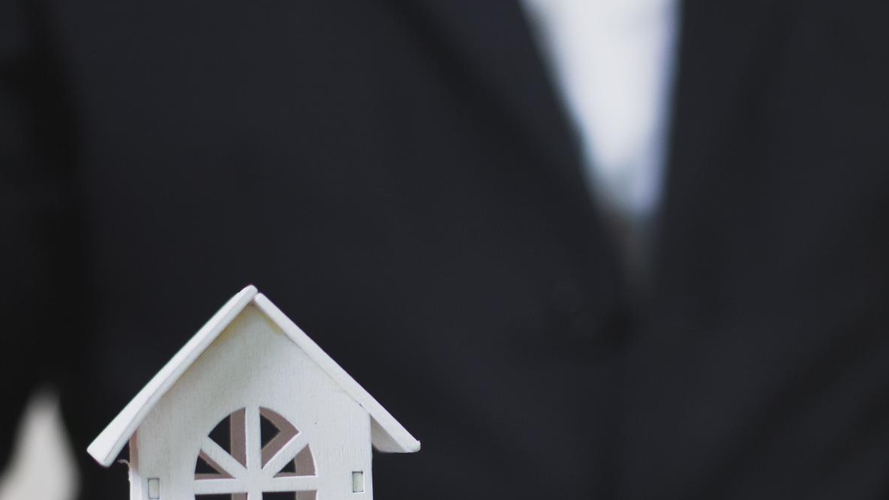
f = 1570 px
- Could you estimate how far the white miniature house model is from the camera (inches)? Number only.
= 14.0
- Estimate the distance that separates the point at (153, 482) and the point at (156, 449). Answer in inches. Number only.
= 0.3
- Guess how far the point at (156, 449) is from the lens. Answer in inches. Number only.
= 13.2
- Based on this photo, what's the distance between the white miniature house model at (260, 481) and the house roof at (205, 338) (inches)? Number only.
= 1.6
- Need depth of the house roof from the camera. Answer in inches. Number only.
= 13.0
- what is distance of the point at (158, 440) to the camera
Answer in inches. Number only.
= 13.2
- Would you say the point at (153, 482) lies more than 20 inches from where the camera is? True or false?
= false
